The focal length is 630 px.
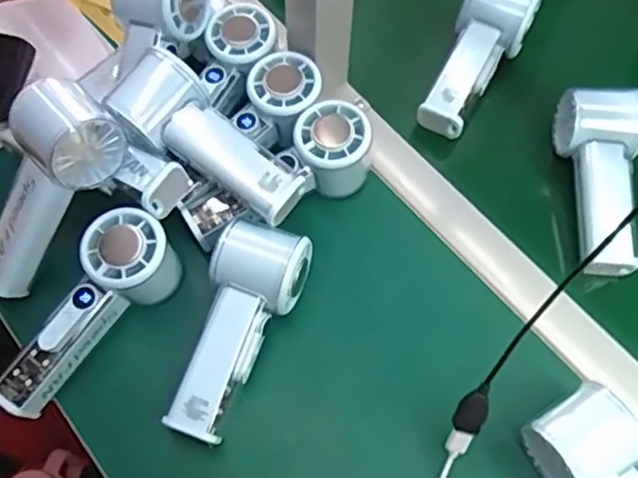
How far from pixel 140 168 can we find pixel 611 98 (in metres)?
0.37

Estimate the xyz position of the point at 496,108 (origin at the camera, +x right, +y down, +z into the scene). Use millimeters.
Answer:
(232, -170, 824)

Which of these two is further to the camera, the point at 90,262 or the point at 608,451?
the point at 90,262

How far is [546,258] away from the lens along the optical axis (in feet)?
1.75

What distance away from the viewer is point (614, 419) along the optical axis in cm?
39.4

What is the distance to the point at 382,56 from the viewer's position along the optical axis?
3.015ft

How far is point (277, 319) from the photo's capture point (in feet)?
1.51

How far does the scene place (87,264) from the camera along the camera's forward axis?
42.6 centimetres

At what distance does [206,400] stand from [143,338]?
8.5 cm

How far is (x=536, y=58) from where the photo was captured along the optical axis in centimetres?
77.2

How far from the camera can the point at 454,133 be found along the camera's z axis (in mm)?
535

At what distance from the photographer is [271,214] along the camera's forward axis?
43.2 centimetres

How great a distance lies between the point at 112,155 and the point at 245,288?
12.9 cm

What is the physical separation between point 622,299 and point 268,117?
599 mm

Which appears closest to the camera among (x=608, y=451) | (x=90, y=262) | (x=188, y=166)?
(x=608, y=451)

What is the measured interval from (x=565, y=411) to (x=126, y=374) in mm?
304

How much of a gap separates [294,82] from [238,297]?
0.18 m

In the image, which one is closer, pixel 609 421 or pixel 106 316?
pixel 609 421

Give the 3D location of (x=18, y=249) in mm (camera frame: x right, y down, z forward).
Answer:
(-213, 8, 449)

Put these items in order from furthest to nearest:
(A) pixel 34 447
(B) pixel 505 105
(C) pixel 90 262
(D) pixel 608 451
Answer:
(A) pixel 34 447, (B) pixel 505 105, (C) pixel 90 262, (D) pixel 608 451

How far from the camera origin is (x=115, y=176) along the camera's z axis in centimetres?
44.7

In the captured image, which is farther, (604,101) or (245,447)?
(604,101)

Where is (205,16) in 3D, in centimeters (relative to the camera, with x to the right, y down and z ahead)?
(-9.3, -18.1, 51.9)
